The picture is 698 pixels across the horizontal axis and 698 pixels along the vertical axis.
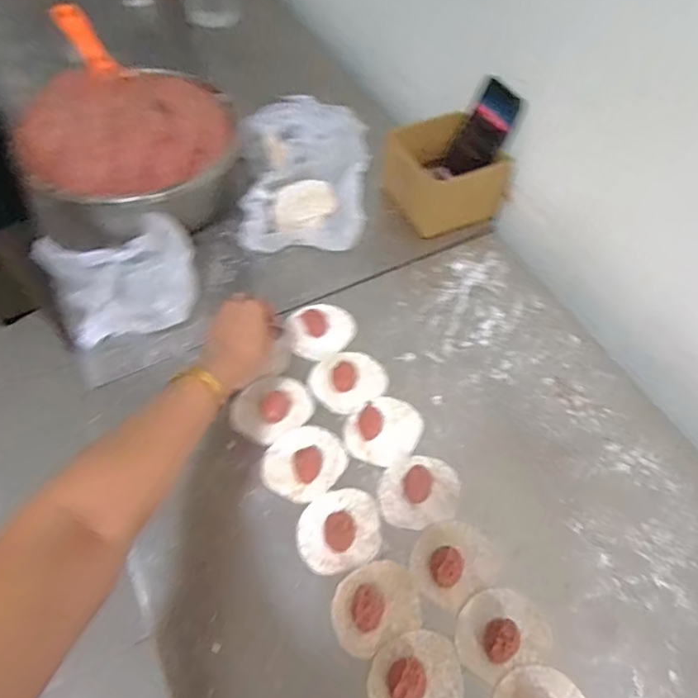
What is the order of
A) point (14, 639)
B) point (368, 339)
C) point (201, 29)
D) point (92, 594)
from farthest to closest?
point (201, 29), point (368, 339), point (92, 594), point (14, 639)

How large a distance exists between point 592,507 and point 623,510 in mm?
34

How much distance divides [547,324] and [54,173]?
0.680m

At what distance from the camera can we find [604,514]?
0.565 m

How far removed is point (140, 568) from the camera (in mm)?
522

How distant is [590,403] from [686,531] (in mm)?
166

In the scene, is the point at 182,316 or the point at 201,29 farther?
the point at 201,29

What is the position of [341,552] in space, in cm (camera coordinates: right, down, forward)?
(-0.7, 20.6, 53.6)

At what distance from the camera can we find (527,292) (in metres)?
0.725

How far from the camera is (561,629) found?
50.4 centimetres

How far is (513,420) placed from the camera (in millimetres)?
623

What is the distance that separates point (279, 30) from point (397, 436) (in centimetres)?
88.8

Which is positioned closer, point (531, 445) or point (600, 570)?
point (600, 570)

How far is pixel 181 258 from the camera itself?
2.185 ft

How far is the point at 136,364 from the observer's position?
66.0 cm

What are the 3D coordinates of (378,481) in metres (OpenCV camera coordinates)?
(0.033, 0.145, 0.579)

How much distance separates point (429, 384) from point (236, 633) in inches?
13.21

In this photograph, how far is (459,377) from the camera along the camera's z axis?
2.137 feet

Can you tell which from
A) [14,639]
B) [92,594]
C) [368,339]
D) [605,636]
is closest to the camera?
[14,639]

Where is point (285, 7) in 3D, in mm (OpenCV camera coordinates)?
(-124, -671, 1028)

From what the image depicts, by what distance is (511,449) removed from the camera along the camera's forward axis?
605 mm

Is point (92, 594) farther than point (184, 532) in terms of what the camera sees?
No
